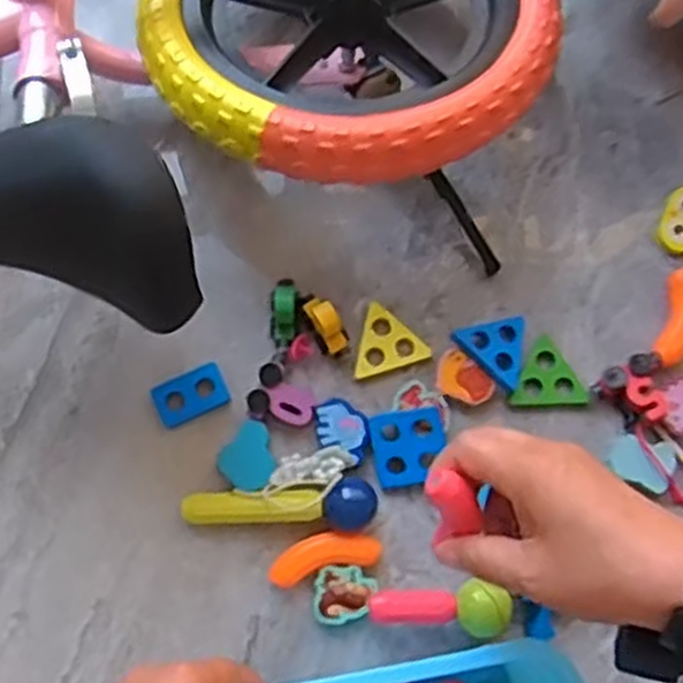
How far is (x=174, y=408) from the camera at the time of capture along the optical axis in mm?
565

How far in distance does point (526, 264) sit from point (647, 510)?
260 millimetres

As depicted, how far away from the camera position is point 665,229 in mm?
596

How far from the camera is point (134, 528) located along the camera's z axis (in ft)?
1.814

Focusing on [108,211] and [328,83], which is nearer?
[108,211]

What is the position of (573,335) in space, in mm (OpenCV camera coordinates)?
(155, -4, 585)

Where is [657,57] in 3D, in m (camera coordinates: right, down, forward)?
(0.228, -0.206, 0.628)

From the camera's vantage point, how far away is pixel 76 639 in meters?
0.537

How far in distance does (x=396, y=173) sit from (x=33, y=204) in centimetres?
19.4

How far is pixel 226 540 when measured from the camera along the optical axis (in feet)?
1.815

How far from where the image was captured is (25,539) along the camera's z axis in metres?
0.549

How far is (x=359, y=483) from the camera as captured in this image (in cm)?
53.7

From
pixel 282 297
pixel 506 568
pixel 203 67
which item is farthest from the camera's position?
pixel 282 297

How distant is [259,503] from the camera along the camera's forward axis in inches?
21.04

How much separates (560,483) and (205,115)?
0.902 ft

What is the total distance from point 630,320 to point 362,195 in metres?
0.199

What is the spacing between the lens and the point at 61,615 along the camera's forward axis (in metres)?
0.539

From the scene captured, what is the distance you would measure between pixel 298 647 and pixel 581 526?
0.784 ft

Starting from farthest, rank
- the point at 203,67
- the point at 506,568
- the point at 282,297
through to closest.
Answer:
the point at 282,297, the point at 203,67, the point at 506,568

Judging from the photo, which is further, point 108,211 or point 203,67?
point 203,67

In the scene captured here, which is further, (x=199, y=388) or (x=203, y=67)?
(x=199, y=388)

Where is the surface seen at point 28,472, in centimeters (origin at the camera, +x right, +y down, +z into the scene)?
(-20.2, 8.5, 55.7)

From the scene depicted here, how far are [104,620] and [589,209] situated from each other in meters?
0.422
